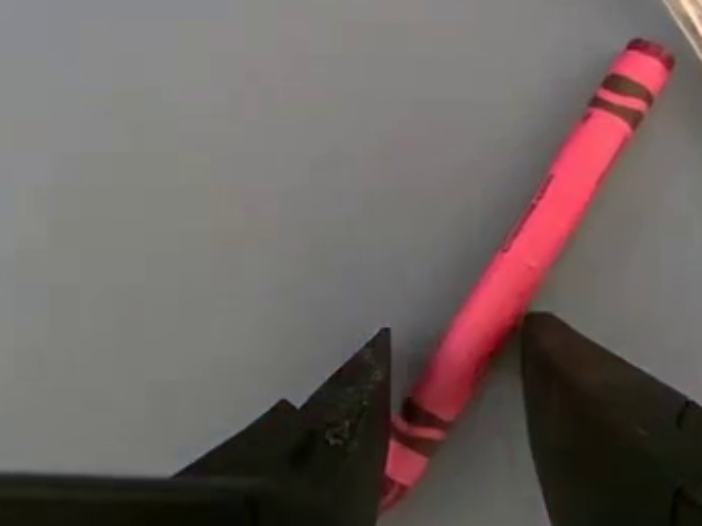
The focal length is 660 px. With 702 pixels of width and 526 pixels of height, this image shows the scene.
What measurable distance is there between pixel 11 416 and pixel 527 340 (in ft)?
0.282

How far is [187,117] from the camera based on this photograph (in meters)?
0.113

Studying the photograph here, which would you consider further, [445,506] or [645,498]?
[445,506]

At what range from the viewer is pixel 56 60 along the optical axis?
0.114 metres

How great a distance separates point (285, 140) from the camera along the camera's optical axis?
11.2 centimetres

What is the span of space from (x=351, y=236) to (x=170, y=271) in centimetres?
3.1

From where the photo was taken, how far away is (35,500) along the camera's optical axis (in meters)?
0.037

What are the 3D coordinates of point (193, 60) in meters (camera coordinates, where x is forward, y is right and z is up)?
(0.113, -0.027, 0.035)

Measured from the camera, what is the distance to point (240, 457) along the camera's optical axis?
63mm

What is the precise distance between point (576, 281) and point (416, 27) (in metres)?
0.051

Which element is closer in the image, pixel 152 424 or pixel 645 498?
pixel 645 498

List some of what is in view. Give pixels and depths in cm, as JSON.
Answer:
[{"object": "pink crayon", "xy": [541, 236], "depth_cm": 10.3}]

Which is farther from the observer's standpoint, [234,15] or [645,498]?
[234,15]

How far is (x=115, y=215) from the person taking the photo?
0.113 metres

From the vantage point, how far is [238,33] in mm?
112

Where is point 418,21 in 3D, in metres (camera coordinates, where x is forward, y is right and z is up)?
(0.110, 0.012, 0.041)

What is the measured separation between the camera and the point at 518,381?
0.111m
